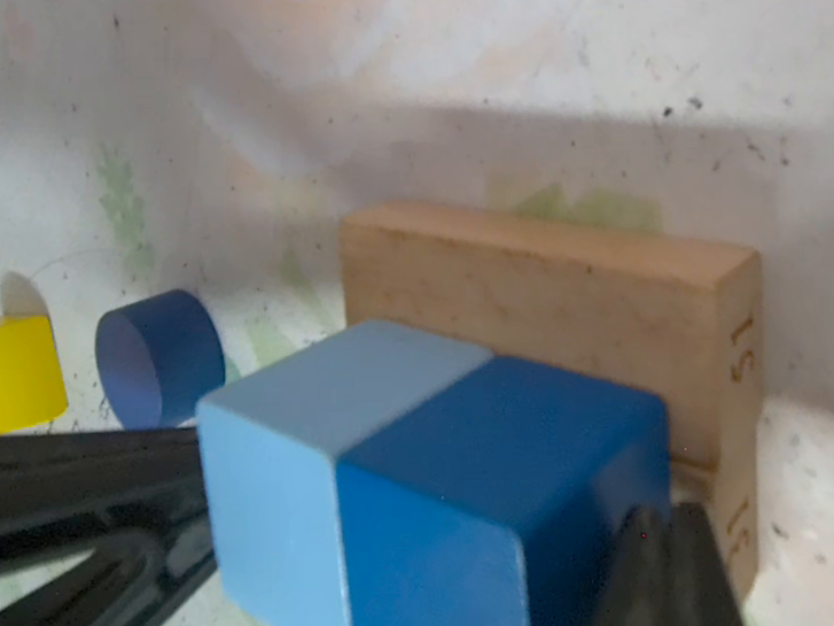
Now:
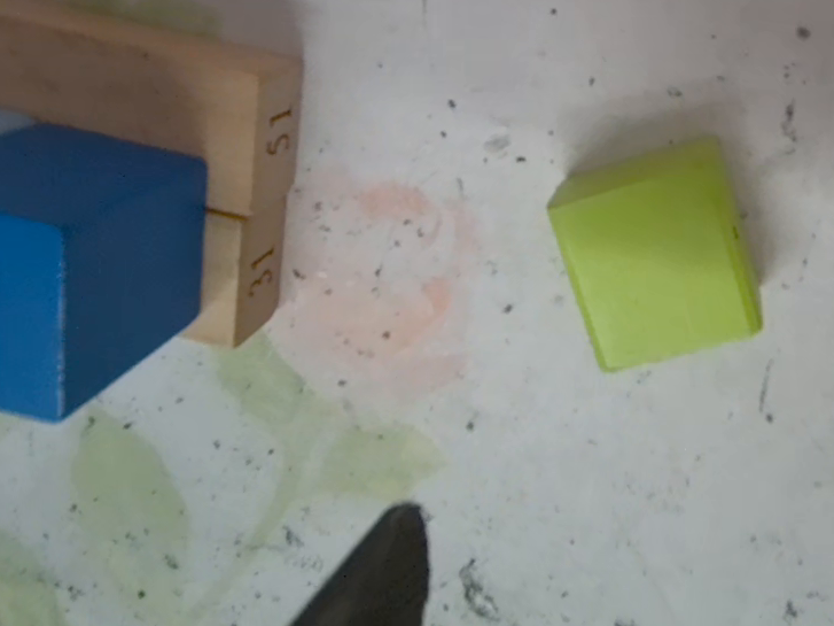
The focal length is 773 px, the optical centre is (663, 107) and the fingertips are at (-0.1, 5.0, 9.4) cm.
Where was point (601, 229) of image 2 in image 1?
out of view
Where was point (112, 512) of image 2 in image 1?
out of view
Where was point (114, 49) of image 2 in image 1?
[558, 266]
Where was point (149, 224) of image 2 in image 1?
[609, 488]
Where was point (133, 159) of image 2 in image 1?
[587, 399]
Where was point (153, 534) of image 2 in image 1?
out of view
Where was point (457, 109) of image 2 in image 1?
out of view
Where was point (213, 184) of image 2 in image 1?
[675, 425]
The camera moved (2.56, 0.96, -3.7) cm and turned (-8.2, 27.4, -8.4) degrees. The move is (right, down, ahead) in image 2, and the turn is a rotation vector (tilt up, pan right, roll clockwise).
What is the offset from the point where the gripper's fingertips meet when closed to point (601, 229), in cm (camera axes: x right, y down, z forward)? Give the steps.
In image 1: out of view, so can't triangulate
Depth ≈ 13.0 cm
Right of the camera ≈ -1.0 cm
Down from the camera ≈ 1.9 cm
Offset = (right, down, depth) - fingertips = (-1.0, 1.9, 13.0) - (-0.1, 5.0, 9.4) = (-0.9, -3.1, 3.6) cm
If I closed now, would that point be between the fingertips? no
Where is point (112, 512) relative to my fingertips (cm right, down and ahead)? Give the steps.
In image 1: out of view, so can't triangulate
Depth ≈ 17.0 cm
Right of the camera ≈ -12.1 cm
Down from the camera ≈ 8.3 cm
Offset = (right, down, depth) - fingertips = (-12.1, 8.3, 17.0) - (-0.1, 5.0, 9.4) = (-12.0, 3.3, 7.6) cm
If I closed now, would that point be between the fingertips? no
